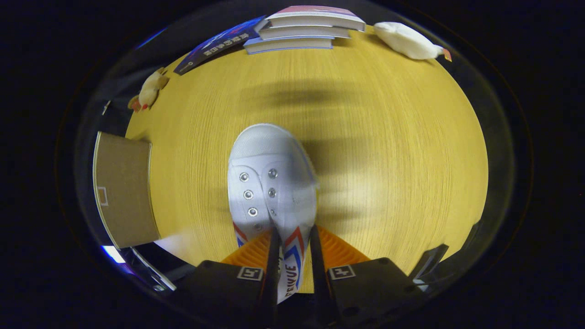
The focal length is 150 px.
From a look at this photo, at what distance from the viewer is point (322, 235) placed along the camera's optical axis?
0.402 feet

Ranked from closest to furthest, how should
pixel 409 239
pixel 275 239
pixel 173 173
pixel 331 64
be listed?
1. pixel 275 239
2. pixel 409 239
3. pixel 331 64
4. pixel 173 173

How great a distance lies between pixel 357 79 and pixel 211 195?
293mm

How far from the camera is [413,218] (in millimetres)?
150

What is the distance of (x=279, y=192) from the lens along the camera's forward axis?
12.1 centimetres

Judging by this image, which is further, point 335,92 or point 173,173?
point 173,173

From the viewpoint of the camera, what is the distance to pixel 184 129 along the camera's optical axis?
211 millimetres

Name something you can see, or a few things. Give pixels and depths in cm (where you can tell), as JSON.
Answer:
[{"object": "white canvas shoe", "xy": [271, 183], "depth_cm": 12.3}, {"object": "worktop", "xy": [388, 151], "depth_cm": 16.1}, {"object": "cardboard storage box", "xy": [123, 192]}]

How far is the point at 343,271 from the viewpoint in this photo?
0.206 ft

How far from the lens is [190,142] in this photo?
0.205 meters

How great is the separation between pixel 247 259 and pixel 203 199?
0.158 metres

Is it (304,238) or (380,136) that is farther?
(380,136)

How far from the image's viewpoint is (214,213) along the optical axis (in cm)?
19.2

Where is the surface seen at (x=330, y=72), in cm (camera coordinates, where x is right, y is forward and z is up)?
(5.0, 17.6, 16.8)

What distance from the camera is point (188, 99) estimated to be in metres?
0.217

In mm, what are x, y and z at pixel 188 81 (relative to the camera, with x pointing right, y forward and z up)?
(-267, 226, 253)

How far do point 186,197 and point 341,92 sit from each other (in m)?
0.306

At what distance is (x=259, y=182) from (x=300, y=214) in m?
0.048
